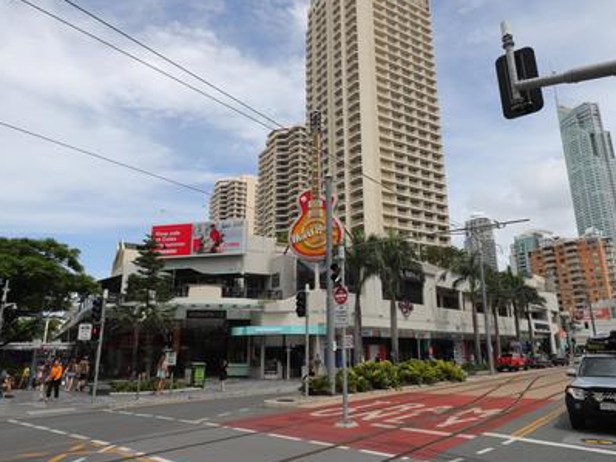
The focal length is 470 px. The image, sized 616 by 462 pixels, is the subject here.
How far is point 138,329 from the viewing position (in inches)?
1203

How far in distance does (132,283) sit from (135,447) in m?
22.2

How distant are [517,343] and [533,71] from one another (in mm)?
61800

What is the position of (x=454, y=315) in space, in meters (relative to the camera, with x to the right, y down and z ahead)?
(16.30, 9.36, 52.05)

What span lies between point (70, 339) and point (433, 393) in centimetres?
5882

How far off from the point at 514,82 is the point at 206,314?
3242 centimetres

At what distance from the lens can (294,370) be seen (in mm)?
39342

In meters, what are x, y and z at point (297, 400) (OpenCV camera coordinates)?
(-0.40, 6.54, 18.39)

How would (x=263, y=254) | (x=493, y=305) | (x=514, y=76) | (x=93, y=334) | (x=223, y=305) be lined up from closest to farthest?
1. (x=514, y=76)
2. (x=93, y=334)
3. (x=223, y=305)
4. (x=263, y=254)
5. (x=493, y=305)

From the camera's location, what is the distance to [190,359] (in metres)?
40.9

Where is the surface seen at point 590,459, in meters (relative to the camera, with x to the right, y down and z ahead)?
(4.71, 3.80, 7.83)

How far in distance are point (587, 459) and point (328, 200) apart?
11.4 m

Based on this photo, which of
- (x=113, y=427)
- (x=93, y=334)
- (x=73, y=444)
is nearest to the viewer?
(x=73, y=444)

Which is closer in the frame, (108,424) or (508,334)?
(108,424)

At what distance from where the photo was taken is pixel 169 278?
118ft

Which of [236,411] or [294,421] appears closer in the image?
[294,421]

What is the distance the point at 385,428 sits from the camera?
37.9 ft

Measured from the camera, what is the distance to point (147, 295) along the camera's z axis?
3052 centimetres

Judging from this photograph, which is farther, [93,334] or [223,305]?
[223,305]

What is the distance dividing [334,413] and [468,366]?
28.9 m

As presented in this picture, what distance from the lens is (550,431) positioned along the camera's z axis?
34.3 feet

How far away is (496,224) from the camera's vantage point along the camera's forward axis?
972 inches

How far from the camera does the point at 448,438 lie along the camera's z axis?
999 centimetres
